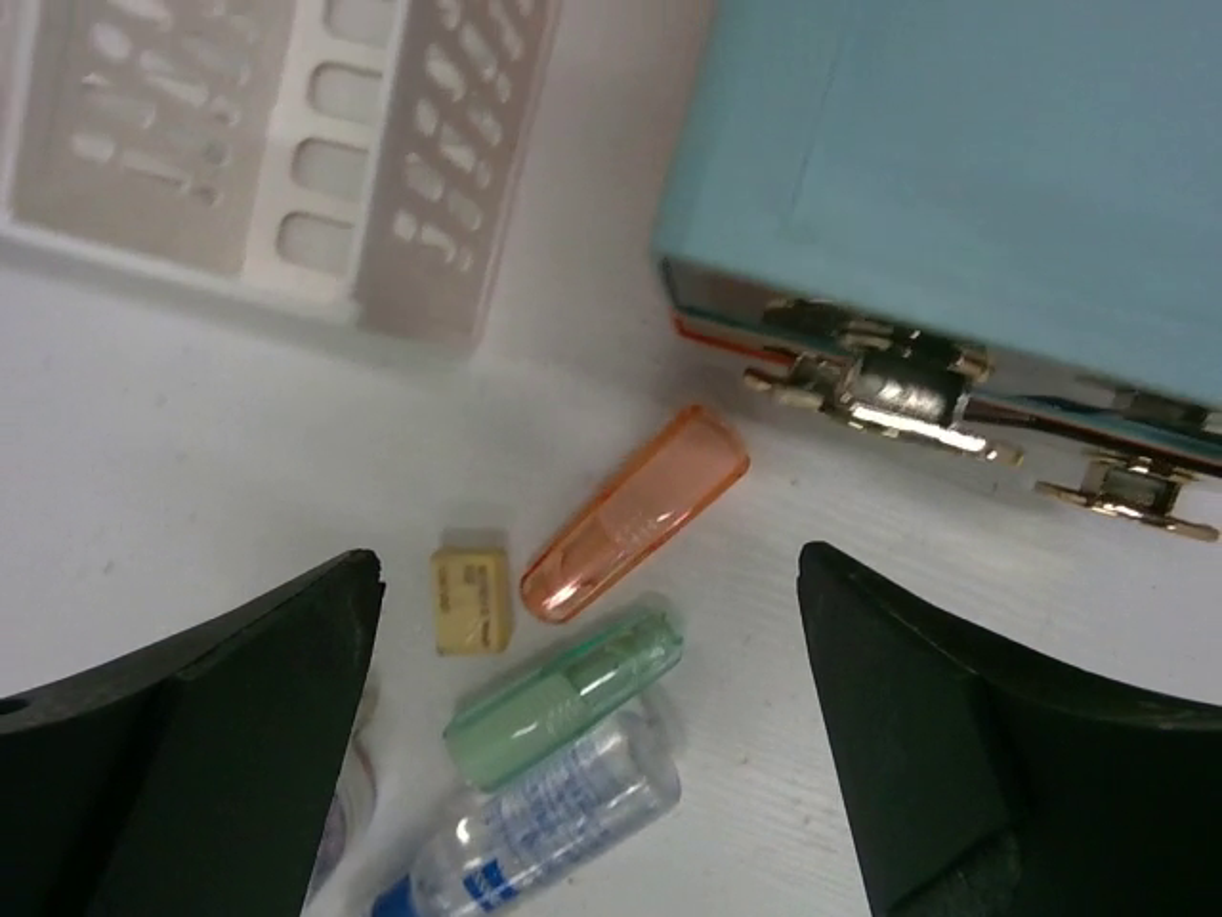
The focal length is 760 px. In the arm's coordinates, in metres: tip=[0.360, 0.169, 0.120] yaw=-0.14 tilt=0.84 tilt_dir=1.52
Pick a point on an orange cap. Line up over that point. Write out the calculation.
Orange cap: at (694, 459)
Where the gripper would land: (625, 517)
Gap right in the image ≈ 0.020 m
Gap up in the image ≈ 0.017 m
Image right, in the arm's axes = (cos(yaw), sin(yaw)) = (cos(-0.14), sin(-0.14)) = (0.990, -0.140)
Image up, in the arm's axes = (-sin(yaw), cos(yaw)) = (0.140, 0.990)
Move = gap right · image right + gap up · image up = 0.020 · (0.990, -0.140) + 0.017 · (0.140, 0.990) = (0.022, 0.014) m
New position = tip + move = (0.360, 0.169) + (0.022, 0.014) = (0.382, 0.183) m
Length of the move = √(0.022² + 0.014²) = 0.026 m
Lined up before moving (within 0.02 m)? 0.026 ≥ 0.02, so no
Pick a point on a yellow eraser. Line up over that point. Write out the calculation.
Yellow eraser: at (472, 602)
Where the gripper would land: (625, 517)
Gap right in the image ≈ -0.050 m
Gap up in the image ≈ -0.027 m
Image right, in the arm's axes = (cos(yaw), sin(yaw)) = (cos(-0.14), sin(-0.14)) = (0.990, -0.140)
Image up, in the arm's axes = (-sin(yaw), cos(yaw)) = (0.140, 0.990)
Move = gap right · image right + gap up · image up = -0.050 · (0.990, -0.140) + (-0.027) · (0.140, 0.990) = (-0.053, -0.020) m
New position = tip + move = (0.360, 0.169) + (-0.053, -0.020) = (0.307, 0.149) m
Length of the move = √((-0.053)² + (-0.020)²) = 0.057 m
Lined up before moving (within 0.02 m)? 0.057 ≥ 0.02, so no
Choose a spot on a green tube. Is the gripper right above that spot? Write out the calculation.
Green tube: at (537, 715)
Where the gripper would land: (625, 517)
Gap right in the image ≈ -0.029 m
Gap up in the image ≈ -0.064 m
Image right, in the arm's axes = (cos(yaw), sin(yaw)) = (cos(-0.14), sin(-0.14)) = (0.990, -0.140)
Image up, in the arm's axes = (-sin(yaw), cos(yaw)) = (0.140, 0.990)
Move = gap right · image right + gap up · image up = -0.029 · (0.990, -0.140) + (-0.064) · (0.140, 0.990) = (-0.038, -0.059) m
New position = tip + move = (0.360, 0.169) + (-0.038, -0.059) = (0.322, 0.110) m
Length of the move = √((-0.038)² + (-0.059)²) = 0.070 m
Lined up (within 0.02 m)? 0.070 ≥ 0.02, so no
